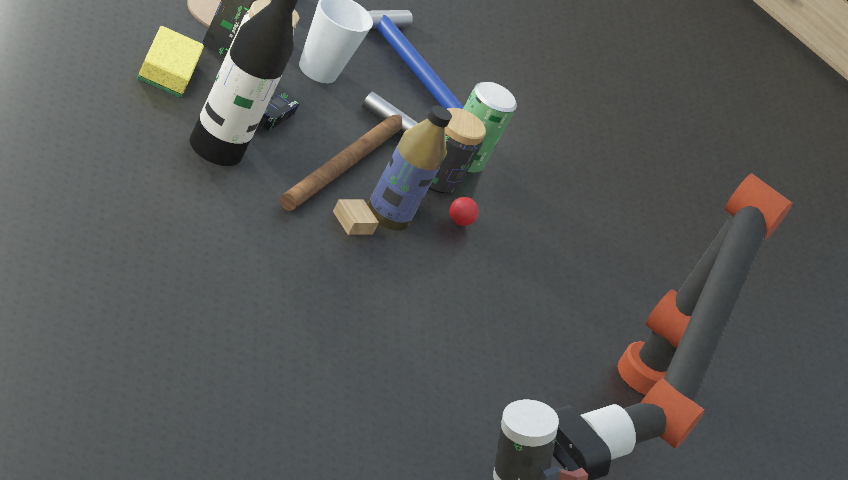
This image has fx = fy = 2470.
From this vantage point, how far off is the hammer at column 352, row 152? 11.2 feet.
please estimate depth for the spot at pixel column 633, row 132 It's 12.6 feet away.
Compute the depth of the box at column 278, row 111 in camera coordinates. Close to 11.2 feet.
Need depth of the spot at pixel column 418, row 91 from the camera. Looks like 12.0 feet.
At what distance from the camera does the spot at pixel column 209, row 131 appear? 10.8 feet from the camera.
